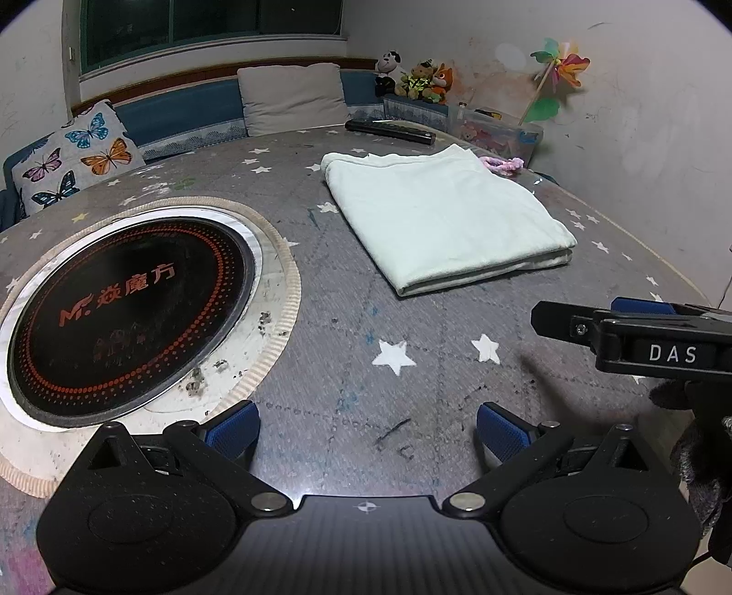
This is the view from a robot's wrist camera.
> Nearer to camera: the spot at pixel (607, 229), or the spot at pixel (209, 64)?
The spot at pixel (607, 229)
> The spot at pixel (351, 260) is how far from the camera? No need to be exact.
0.26 m
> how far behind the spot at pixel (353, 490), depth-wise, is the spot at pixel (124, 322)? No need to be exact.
0.06 m
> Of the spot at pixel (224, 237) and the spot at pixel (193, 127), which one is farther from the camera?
The spot at pixel (193, 127)
